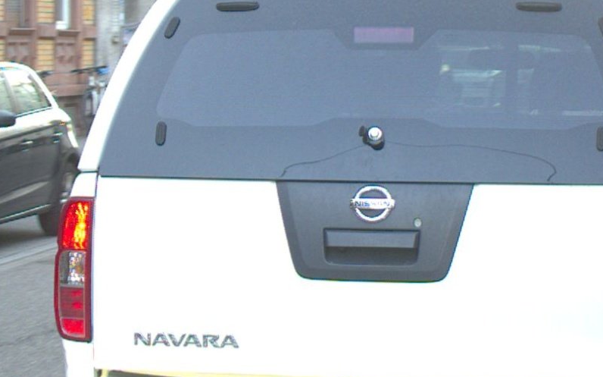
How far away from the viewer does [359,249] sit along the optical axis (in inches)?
257

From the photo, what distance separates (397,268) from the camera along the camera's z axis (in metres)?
6.57

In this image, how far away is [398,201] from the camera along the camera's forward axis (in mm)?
6547

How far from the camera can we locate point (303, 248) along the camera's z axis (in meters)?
6.58
